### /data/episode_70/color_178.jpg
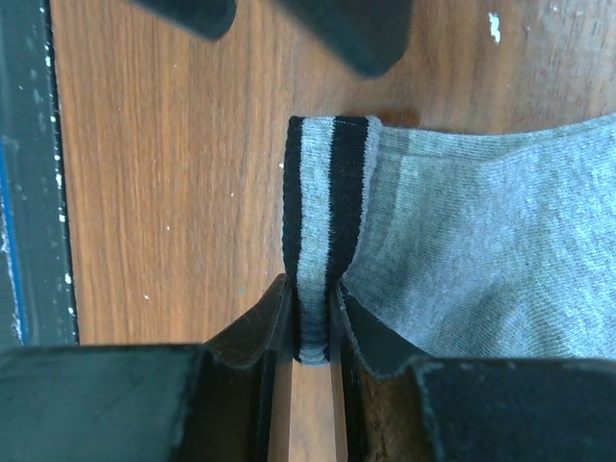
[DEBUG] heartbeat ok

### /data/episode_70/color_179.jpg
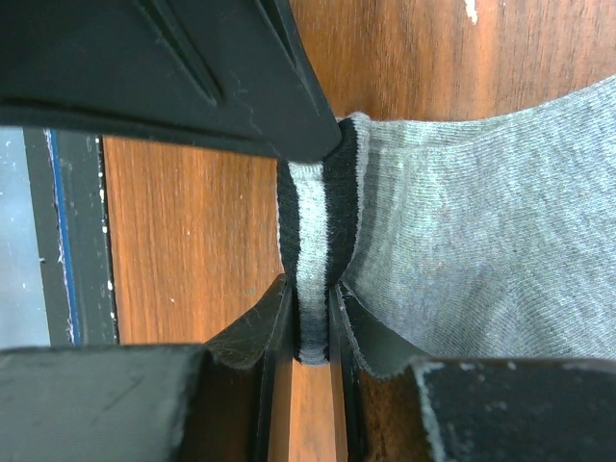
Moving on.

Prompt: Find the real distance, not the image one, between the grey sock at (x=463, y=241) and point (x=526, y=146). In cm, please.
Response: 3.2 cm

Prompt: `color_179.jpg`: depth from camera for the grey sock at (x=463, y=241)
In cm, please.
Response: 11.7 cm

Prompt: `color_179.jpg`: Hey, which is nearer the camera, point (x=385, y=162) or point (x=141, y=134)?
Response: Point (x=141, y=134)

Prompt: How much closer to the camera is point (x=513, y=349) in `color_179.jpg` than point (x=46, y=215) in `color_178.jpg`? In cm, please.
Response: 13.3 cm

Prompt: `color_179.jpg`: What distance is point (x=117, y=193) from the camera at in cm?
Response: 25.0 cm

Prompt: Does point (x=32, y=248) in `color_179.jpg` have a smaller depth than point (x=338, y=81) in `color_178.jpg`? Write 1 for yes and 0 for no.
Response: 0

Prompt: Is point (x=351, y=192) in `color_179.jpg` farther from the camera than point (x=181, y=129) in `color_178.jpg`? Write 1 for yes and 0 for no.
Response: 0

